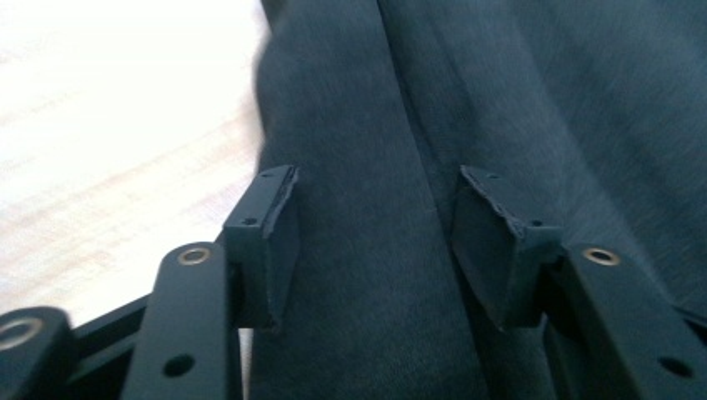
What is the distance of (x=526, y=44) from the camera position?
12.6 centimetres

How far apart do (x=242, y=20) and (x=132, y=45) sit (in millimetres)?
44

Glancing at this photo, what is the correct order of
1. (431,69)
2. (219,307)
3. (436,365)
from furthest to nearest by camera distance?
(431,69) > (436,365) > (219,307)

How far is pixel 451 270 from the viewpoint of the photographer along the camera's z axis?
96 millimetres

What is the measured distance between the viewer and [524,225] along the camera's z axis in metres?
0.073

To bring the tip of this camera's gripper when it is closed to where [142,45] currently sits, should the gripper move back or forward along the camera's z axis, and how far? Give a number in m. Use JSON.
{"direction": "forward", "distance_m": 0.028}

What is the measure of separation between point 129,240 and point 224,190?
0.033 meters

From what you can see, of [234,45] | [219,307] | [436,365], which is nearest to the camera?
[219,307]

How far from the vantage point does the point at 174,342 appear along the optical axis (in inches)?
2.09

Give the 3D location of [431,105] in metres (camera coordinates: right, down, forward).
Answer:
(0.024, -0.029, 0.111)

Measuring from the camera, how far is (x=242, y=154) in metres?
0.123

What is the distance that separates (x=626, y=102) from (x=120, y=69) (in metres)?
0.178

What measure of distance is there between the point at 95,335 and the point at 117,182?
76mm

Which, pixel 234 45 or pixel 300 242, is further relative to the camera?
pixel 234 45

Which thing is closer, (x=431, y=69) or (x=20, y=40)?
(x=431, y=69)

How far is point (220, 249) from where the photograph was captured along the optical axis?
74 mm

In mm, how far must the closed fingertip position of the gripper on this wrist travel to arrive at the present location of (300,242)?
29

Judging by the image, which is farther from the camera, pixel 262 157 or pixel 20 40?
pixel 20 40

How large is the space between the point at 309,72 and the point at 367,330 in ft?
0.256

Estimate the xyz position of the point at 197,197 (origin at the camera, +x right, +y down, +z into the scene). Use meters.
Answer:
(-0.051, -0.001, 0.119)

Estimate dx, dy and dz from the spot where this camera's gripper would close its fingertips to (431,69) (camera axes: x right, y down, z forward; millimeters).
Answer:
(15, -43, 3)

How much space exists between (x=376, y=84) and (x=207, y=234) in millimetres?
72

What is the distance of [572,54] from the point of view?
126 millimetres

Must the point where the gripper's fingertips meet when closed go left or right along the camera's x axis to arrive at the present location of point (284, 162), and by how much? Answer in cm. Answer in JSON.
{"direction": "left", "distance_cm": 3.0}

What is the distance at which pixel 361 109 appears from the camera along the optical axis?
11.1 cm

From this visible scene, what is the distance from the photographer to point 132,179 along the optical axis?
0.121 metres

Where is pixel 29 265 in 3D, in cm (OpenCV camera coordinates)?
(-10.2, 2.1, 11.3)
